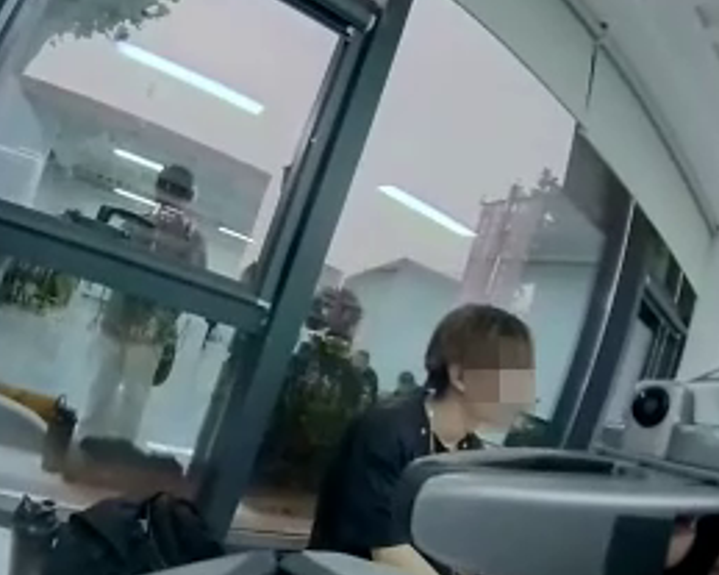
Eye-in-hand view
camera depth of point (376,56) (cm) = 108.7
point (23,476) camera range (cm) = 79.6
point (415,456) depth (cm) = 89.6
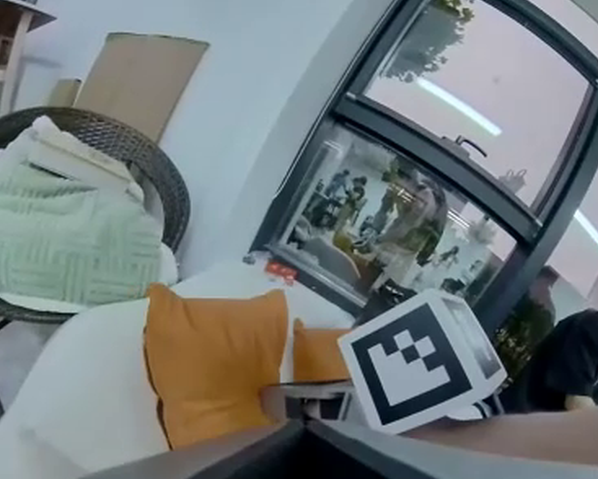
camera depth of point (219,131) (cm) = 69.6
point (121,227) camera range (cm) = 38.4
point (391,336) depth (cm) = 12.3
